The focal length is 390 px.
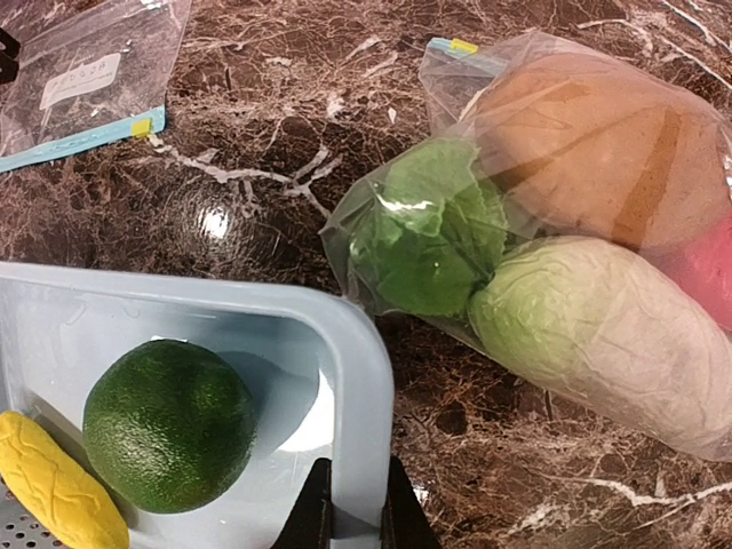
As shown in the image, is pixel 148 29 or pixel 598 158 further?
pixel 148 29

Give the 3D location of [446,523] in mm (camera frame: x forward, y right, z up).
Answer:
(172, 47, -129)

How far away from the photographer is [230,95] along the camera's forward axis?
20.1 centimetres

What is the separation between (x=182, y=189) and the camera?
20.1 centimetres

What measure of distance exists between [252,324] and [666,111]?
0.469 ft

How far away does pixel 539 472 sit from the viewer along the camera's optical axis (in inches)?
6.62

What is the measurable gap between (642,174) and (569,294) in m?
0.036

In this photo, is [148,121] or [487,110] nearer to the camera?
[487,110]

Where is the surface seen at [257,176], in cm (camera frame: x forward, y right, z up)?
(19.5, -5.0, 5.1)

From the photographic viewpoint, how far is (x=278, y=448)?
5.70 inches

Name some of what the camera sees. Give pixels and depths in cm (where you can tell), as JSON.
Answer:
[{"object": "light blue basket", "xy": [206, 302]}, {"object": "corn", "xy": [50, 480], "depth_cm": 14.8}]

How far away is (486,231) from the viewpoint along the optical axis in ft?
0.307

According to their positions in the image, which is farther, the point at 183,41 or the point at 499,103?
the point at 183,41

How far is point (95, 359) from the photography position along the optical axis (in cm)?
16.8

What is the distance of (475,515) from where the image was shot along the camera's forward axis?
171 millimetres

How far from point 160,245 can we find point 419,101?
6.30 inches

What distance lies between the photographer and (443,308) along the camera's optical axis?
0.339 ft

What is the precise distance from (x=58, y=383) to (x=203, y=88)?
194 mm
